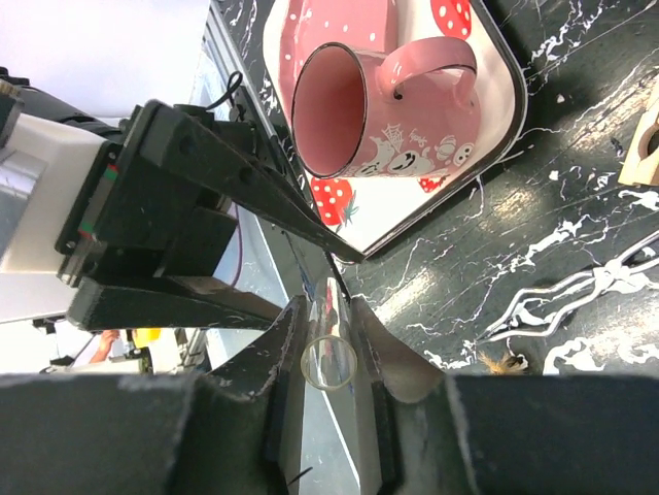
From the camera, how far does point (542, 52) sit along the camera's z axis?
26.5 cm

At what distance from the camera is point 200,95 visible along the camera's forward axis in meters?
0.81

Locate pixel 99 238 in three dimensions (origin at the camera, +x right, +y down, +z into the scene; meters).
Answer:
(-0.093, -0.005, 0.159)

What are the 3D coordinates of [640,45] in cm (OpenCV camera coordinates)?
(17.1, -11.5, 22.3)

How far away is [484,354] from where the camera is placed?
0.33 meters

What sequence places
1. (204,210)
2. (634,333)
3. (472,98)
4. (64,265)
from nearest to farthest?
1. (64,265)
2. (204,210)
3. (634,333)
4. (472,98)

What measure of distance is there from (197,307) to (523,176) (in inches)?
9.26

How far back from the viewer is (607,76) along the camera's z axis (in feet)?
0.78

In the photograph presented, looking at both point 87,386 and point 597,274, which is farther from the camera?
point 597,274

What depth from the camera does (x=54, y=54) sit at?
682mm

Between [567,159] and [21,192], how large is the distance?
29.1 centimetres

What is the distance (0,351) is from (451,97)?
10.602ft

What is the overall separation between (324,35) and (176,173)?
346mm

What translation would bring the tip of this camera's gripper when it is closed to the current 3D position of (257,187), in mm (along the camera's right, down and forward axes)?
(-33, -49, 35)

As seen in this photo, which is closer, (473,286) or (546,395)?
(546,395)

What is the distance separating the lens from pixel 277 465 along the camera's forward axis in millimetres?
63

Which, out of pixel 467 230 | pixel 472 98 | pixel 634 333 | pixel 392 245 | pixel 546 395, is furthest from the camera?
pixel 392 245

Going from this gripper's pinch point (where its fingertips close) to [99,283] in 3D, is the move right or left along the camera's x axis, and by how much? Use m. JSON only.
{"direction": "left", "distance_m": 0.091}

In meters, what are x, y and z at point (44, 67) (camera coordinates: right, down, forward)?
(-0.501, -0.319, 0.691)

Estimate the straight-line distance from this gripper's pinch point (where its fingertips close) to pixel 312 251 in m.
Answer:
0.37

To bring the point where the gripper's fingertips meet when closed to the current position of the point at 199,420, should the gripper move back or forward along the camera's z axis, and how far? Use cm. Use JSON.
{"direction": "back", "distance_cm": 11.3}

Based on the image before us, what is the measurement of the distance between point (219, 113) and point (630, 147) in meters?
0.63

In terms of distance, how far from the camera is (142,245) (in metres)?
0.18

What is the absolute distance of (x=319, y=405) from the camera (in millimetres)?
546

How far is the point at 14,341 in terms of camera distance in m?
2.58

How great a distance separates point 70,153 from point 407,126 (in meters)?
0.18

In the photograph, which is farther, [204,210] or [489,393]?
[204,210]
